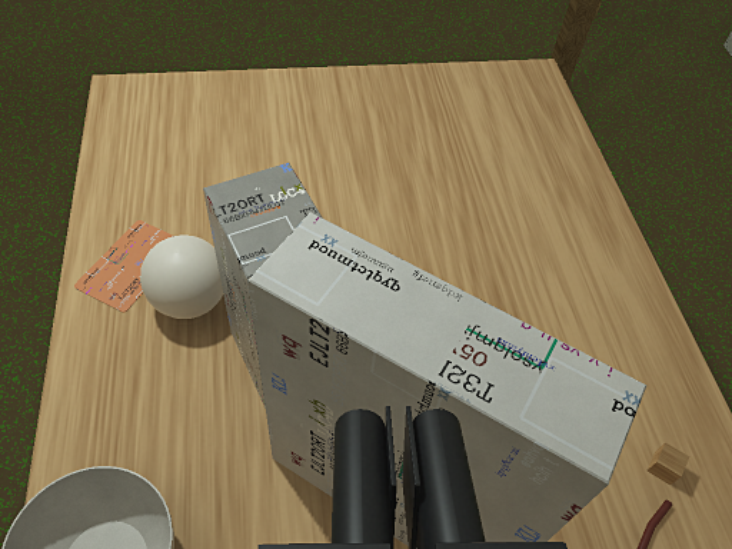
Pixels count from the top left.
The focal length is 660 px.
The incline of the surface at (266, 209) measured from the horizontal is 0°.
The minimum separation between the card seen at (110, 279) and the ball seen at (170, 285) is 17 mm.
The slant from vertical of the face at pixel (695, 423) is 90°.
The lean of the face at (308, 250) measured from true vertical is 90°.
